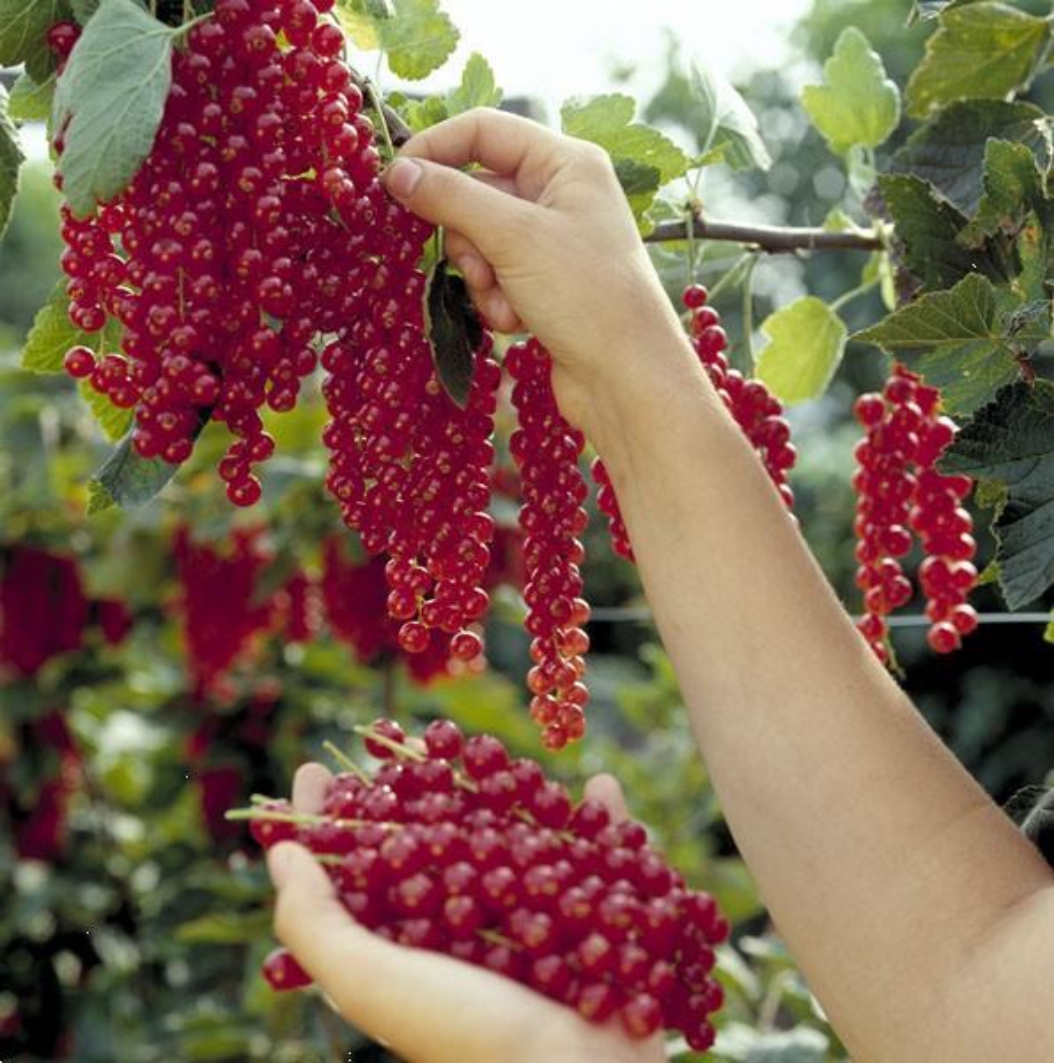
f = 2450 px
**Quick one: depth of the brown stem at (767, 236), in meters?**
Roughly 0.822 meters.

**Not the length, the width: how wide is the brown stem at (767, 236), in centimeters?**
About 0.9 centimeters.

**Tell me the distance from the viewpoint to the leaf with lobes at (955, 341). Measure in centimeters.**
Its depth is about 74.6 centimeters.

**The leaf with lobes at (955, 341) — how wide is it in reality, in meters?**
Looks like 0.050 meters.

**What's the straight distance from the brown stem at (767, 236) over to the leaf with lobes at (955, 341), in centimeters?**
~10.0 centimeters

